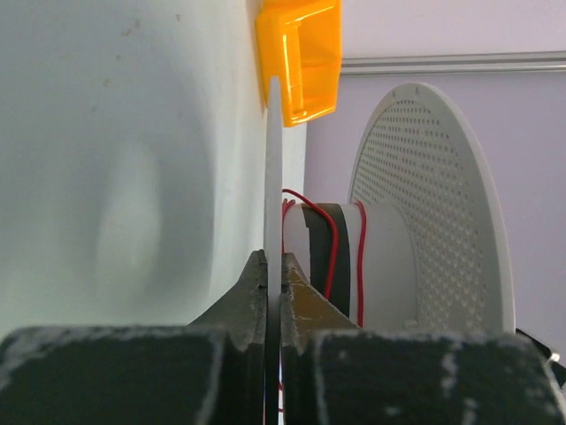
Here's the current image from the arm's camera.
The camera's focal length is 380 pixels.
[INFO] point [548, 212] camera distance: 29.5 inches.
[INFO] closest to lens, point [135, 313] or point [389, 289]: Point [389, 289].
[INFO] depth to point [390, 82]: 32.3 inches.
[INFO] nearer to lens (point [308, 56] / point [448, 169]): Point [448, 169].
